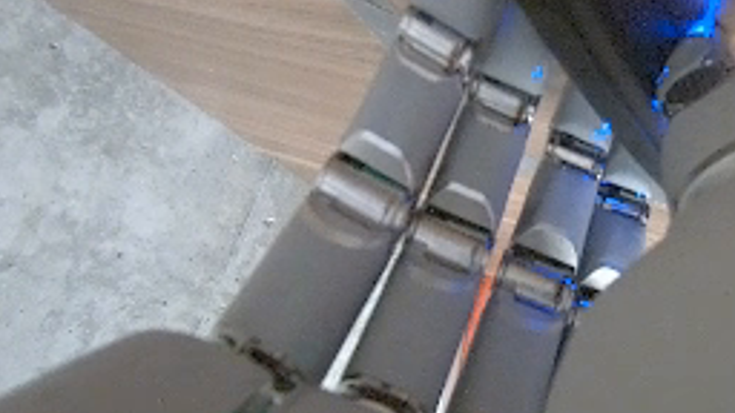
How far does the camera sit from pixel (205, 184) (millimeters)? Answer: Close to 441 mm.
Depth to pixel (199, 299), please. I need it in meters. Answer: That's 0.453 m.
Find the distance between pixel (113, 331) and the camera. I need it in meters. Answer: Roughly 0.415 m from the viewpoint.
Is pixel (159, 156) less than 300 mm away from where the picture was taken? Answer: No
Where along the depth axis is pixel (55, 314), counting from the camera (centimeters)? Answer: 39.2 cm.
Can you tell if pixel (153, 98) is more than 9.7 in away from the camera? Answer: Yes
